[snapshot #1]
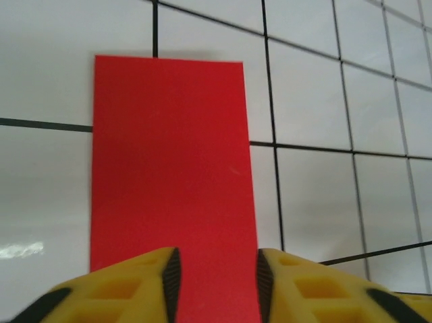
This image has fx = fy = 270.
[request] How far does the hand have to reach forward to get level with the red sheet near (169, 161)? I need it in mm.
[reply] 89 millimetres.
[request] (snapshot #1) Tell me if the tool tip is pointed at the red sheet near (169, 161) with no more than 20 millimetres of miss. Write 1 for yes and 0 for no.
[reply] 0
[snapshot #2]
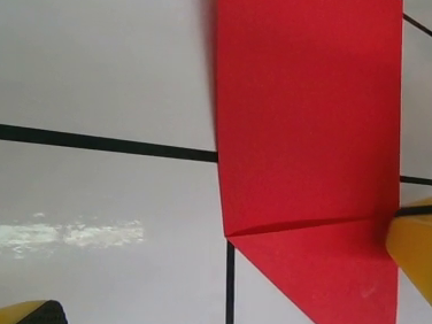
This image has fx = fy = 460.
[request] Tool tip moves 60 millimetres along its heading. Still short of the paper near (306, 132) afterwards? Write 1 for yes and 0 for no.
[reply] 1
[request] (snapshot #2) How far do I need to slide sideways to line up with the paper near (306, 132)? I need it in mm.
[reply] Right 9 millimetres.
